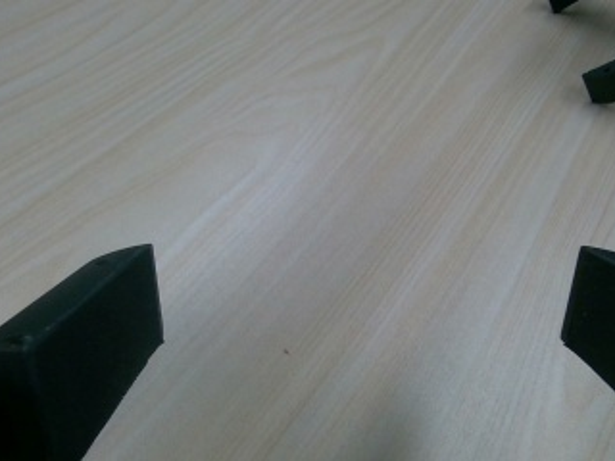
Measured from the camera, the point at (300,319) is 0.160 m away.
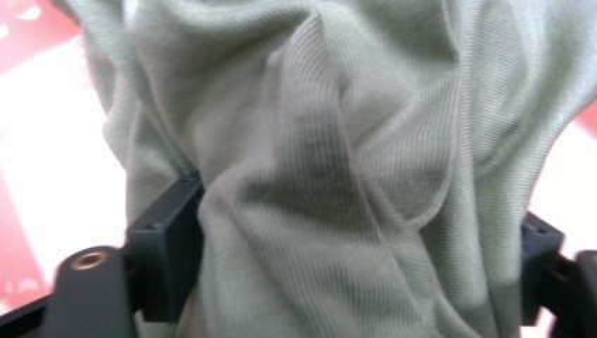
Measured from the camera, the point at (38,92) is 0.135 m away.
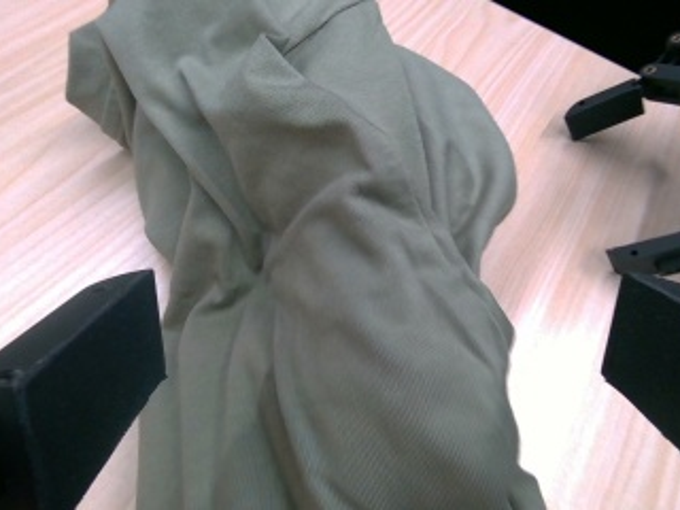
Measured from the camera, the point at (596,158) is 0.281 m away.
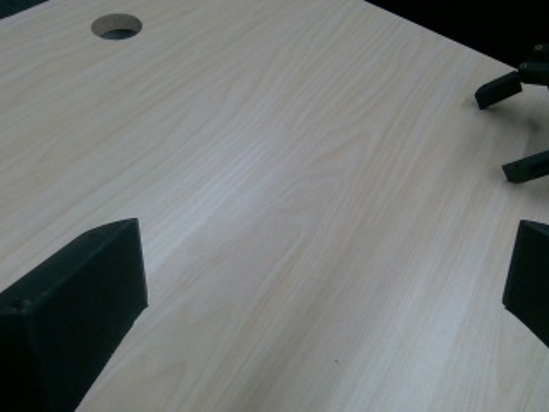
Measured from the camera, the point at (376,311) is 0.242 m away.
